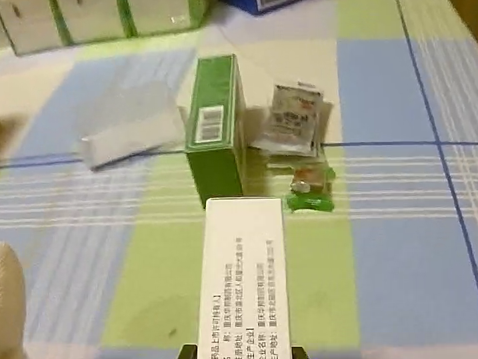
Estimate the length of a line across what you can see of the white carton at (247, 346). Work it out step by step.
Actual span ≈ 2.4 cm
Edges: (197, 346), (292, 346)
Span in the image = 292 - 197 = 95 px
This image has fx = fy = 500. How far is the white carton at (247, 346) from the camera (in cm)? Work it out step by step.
Distance from the camera = focal length * actual span / span in the image = 500 * 2.4 / 95 = 12.6 cm
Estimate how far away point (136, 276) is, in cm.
31.7
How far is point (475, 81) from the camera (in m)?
0.42
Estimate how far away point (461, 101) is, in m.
0.40
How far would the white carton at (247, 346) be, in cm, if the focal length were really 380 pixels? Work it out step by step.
Distance from the camera = focal length * actual span / span in the image = 380 * 2.4 / 95 = 9.6 cm
